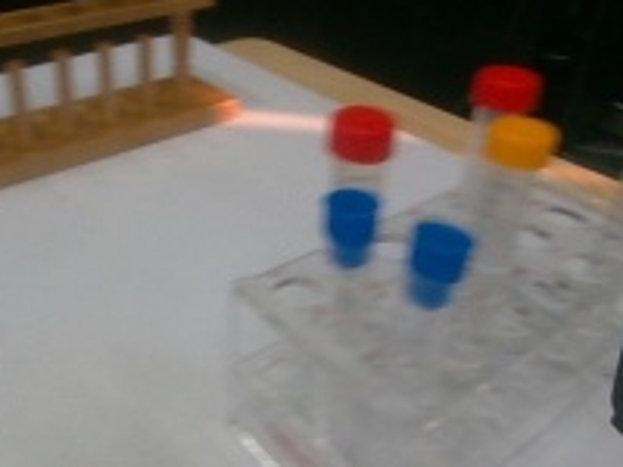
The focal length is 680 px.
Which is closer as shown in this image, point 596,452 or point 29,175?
point 596,452

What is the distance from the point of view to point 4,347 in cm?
28.8

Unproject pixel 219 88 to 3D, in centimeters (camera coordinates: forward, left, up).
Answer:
(55.8, 7.7, 12.0)

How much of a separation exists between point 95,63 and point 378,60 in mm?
1152

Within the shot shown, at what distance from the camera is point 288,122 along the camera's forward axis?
509 mm

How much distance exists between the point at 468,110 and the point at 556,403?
4.662 ft

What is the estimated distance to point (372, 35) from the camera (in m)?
1.628

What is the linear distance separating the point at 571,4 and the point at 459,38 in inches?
11.63

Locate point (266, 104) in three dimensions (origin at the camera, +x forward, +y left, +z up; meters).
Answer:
(0.536, 0.037, 0.102)

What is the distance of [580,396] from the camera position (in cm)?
30.2

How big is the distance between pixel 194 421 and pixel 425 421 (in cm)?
11.1

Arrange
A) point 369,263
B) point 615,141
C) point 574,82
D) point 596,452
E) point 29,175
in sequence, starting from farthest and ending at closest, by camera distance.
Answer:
1. point 615,141
2. point 574,82
3. point 29,175
4. point 596,452
5. point 369,263

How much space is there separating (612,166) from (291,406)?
6.103ft

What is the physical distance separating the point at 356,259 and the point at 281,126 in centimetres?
32.3

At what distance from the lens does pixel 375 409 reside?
0.194 meters

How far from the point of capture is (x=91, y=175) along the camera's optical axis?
421 mm

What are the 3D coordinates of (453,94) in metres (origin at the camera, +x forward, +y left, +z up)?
(1.633, -0.321, 0.321)

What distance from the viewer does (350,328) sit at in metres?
0.222

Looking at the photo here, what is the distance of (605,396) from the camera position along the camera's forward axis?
1.001 ft

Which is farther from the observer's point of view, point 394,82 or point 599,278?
point 394,82

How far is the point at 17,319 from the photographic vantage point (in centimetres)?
30.4

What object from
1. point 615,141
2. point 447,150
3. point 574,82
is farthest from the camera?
point 615,141

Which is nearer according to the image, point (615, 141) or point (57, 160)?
point (57, 160)
